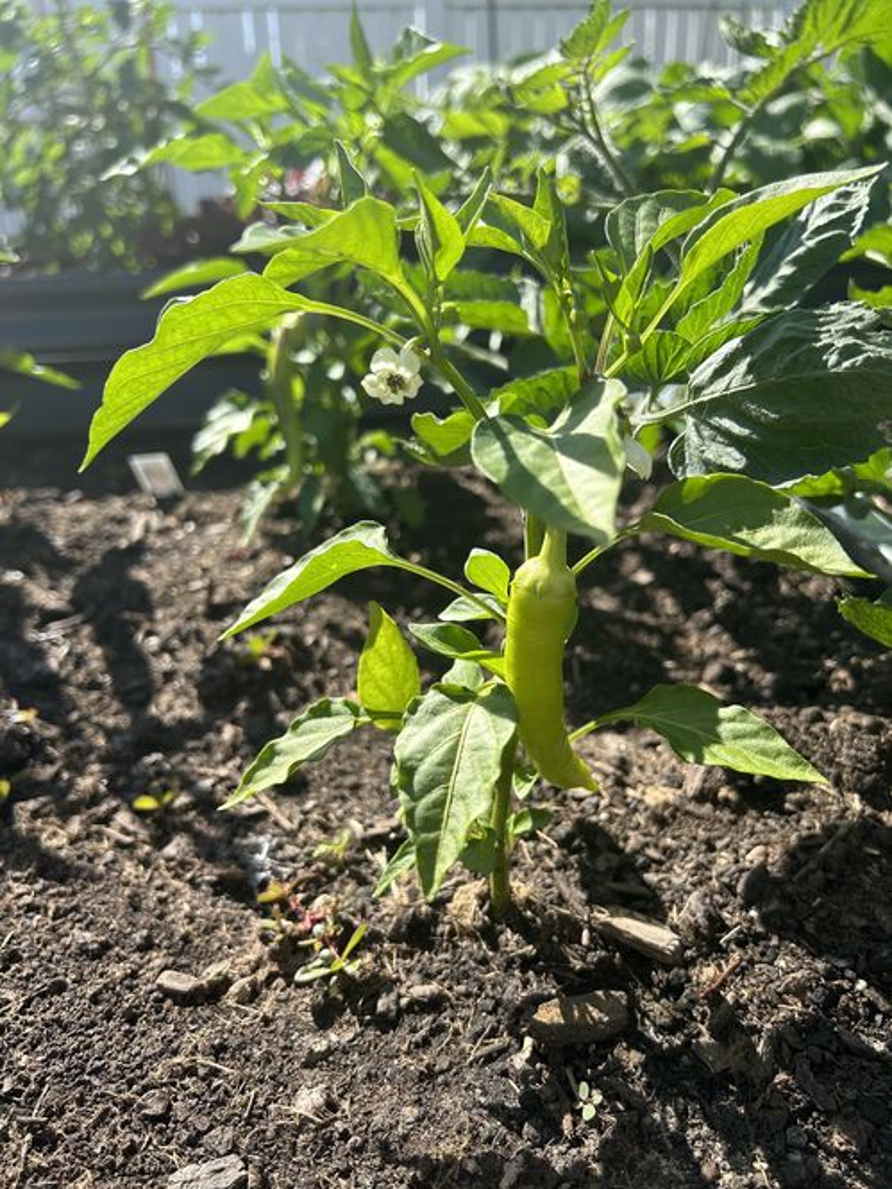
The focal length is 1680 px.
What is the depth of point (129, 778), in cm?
84.8
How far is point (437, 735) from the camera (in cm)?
60.1
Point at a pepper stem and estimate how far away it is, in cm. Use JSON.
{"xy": [503, 837], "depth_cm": 69.1}
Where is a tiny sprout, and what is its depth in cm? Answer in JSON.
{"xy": [331, 955], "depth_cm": 71.6}
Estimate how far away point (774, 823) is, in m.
0.76
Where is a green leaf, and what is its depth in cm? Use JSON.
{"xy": [195, 344], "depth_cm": 59.2}
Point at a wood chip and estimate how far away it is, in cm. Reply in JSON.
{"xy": [581, 1018], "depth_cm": 67.3}
